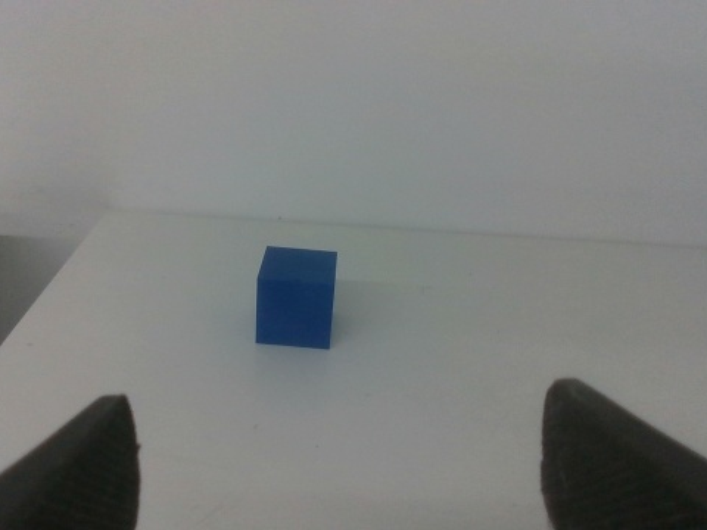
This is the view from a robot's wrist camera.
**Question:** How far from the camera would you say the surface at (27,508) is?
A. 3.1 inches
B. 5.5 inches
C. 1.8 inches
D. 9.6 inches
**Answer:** A

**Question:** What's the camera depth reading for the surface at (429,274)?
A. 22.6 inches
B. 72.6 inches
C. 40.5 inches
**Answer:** A

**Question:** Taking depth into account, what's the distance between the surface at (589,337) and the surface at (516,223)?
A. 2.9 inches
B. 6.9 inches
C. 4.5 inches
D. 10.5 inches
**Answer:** B

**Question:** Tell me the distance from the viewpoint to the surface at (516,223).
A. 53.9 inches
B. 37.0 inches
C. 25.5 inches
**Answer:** C

